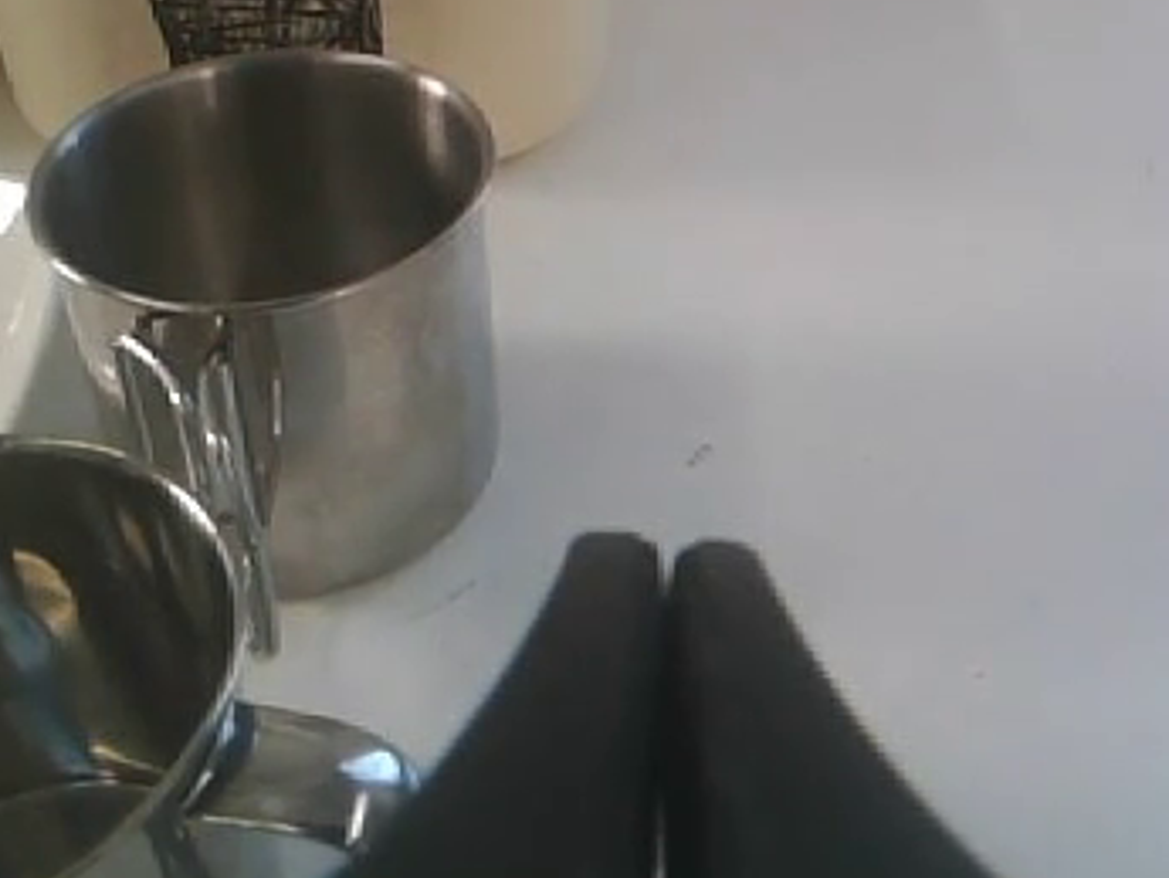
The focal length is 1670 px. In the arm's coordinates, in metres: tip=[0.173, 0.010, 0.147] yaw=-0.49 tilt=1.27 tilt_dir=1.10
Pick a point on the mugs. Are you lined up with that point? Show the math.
Mugs: at (282, 310)
Where the gripper would land if lowered vertically: below the image
Gap right in the image ≈ -0.072 m
Gap up in the image ≈ 0.153 m
Image right, in the arm's axes = (cos(yaw), sin(yaw)) = (cos(-0.49), sin(-0.49)) = (0.882, -0.471)
Image up, in the arm's axes = (-sin(yaw), cos(yaw)) = (0.471, 0.882)
Move = gap right × image right + gap up × image up = -0.072 × (0.882, -0.471) + 0.153 × (0.471, 0.882) = (0.009, 0.169) m
New position = tip + move = (0.173, 0.010) + (0.009, 0.169) = (0.182, 0.179) m
Distance to move = √(0.009² + 0.169²) = 0.169 m
Lined up (within 0.02 m)? 0.169 ≥ 0.02, so no
